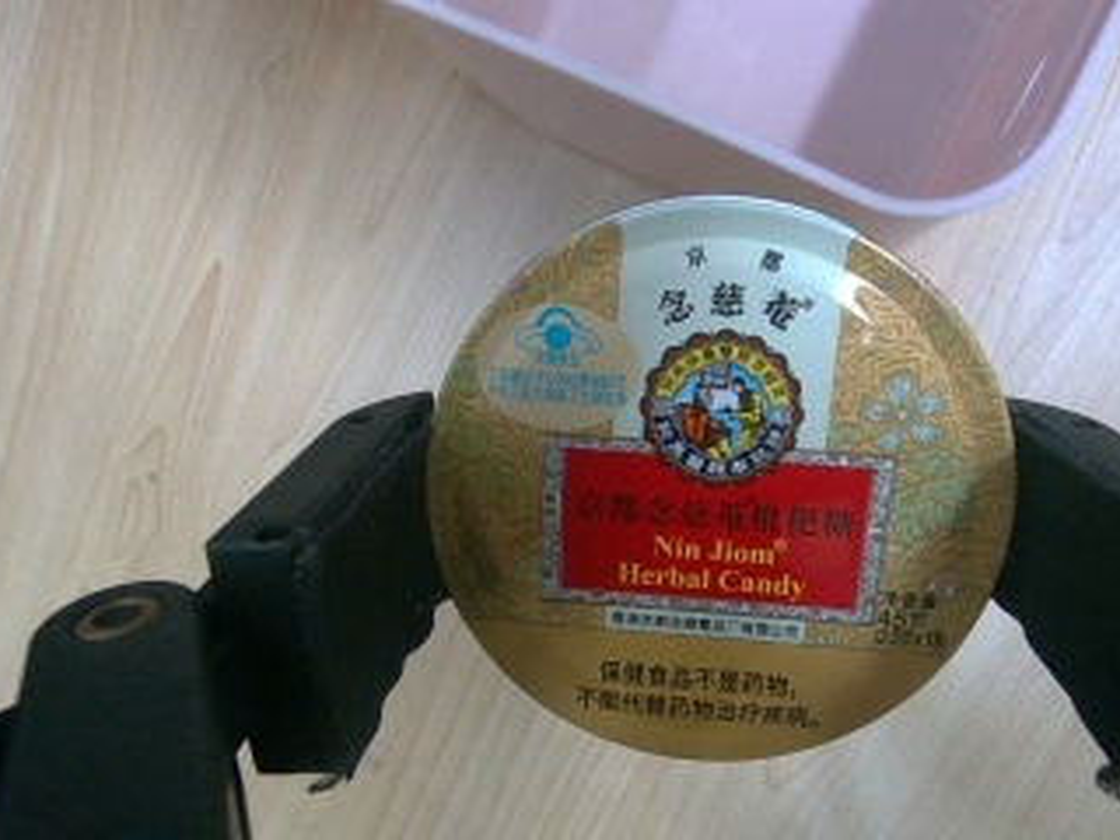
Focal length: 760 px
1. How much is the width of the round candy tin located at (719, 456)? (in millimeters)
66
